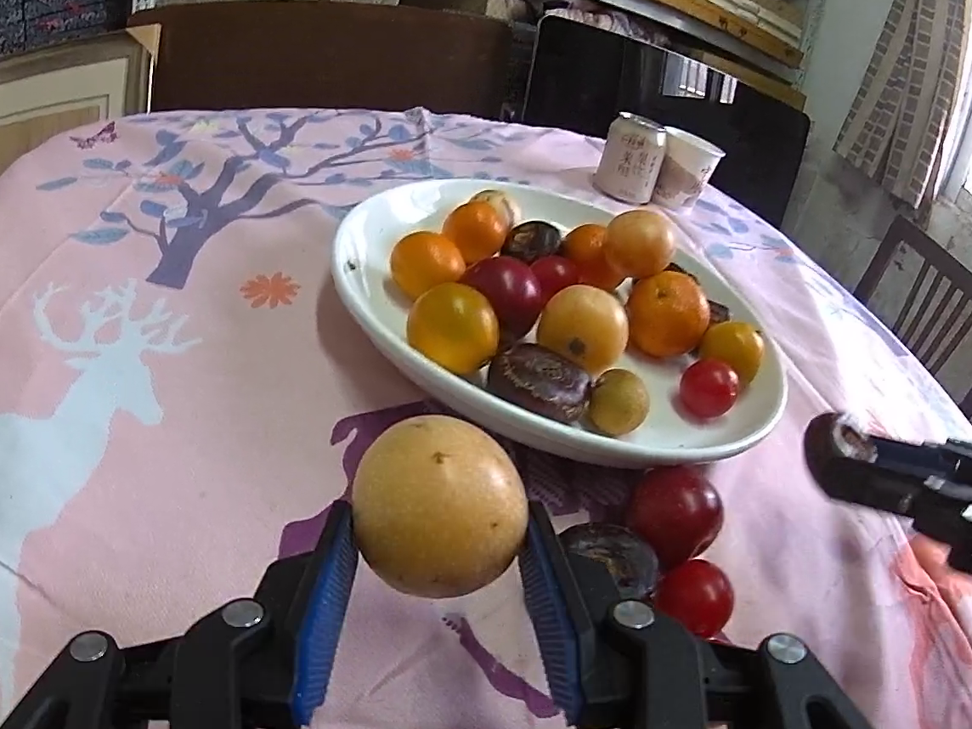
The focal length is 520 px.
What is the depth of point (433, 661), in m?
0.14
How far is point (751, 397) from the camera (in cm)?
24.2
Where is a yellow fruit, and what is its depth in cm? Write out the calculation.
Position in the image: (439, 505)
Edges: (425, 414), (454, 597)
Size in pixels = √((454 − 425)² + (597 − 414)²) = 185 px
Physical size ≈ 3.9 cm
Depth = focal length × physical size ÷ size in pixels = 520 × 3.9 ÷ 185 = 11.0 cm
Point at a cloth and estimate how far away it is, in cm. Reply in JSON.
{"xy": [19, 593], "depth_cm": 12.0}
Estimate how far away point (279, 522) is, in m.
0.17
